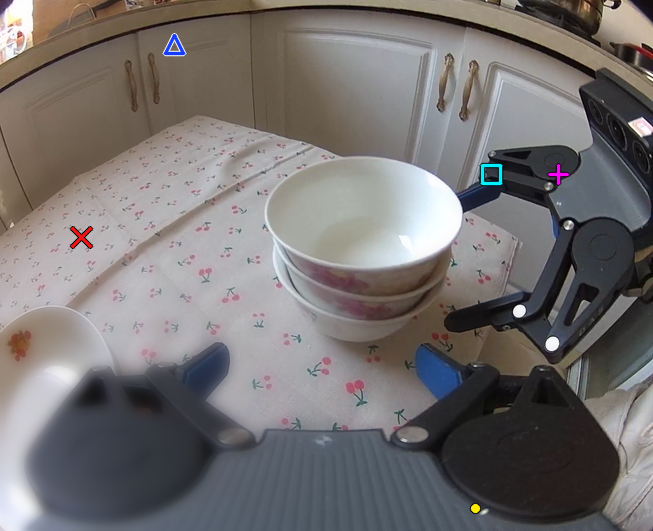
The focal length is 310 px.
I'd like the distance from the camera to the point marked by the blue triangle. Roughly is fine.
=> Close to 22 inches.
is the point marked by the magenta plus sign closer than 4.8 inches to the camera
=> no
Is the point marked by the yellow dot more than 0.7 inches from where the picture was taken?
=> yes
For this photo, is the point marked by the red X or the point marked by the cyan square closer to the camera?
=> The point marked by the cyan square, by the look of it.
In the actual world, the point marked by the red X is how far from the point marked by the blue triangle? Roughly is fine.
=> About 24 inches, straight-line.
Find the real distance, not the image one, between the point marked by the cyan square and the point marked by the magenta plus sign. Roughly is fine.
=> Roughly 2 inches in a straight line.
